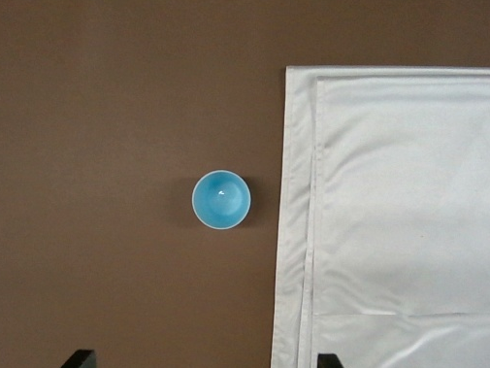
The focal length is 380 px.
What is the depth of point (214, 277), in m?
0.58
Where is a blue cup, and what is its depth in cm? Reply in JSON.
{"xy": [220, 197], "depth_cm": 56.9}
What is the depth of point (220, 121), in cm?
56.0
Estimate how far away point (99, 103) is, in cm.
56.5
